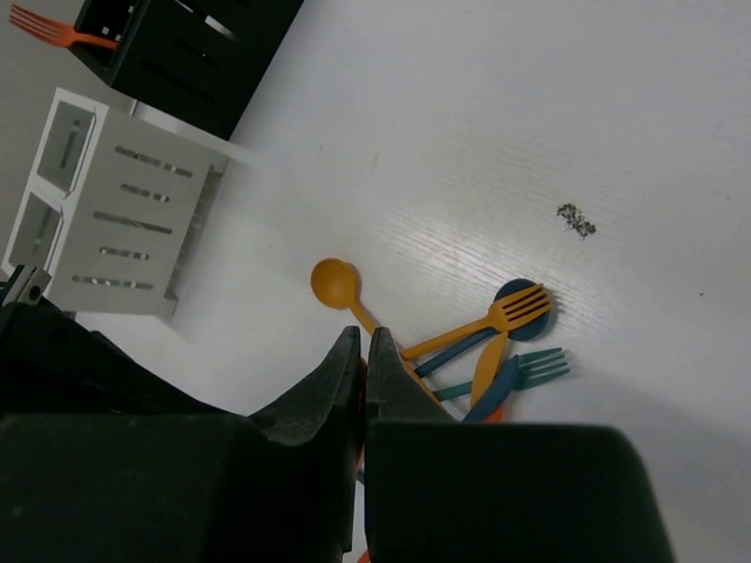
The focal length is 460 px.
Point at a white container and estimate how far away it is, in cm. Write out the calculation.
Pixel: (112, 211)
Edge pixels: (80, 310), (139, 120)
Apparent span = √((139 − 80)² + (310 − 120)²) = 199 px
Actual span ≈ 18.6 cm
Distance from the camera = focal length × actual span / apparent span = 460 × 18.6 / 199 = 43.0 cm
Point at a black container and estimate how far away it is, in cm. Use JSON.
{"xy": [188, 47], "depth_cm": 41.3}
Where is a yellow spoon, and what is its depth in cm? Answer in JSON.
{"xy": [335, 283], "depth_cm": 39.7}
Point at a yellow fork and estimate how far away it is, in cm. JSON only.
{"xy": [499, 317], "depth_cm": 31.8}
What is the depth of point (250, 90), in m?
0.481
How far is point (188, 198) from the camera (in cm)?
47.2
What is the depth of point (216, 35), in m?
0.424
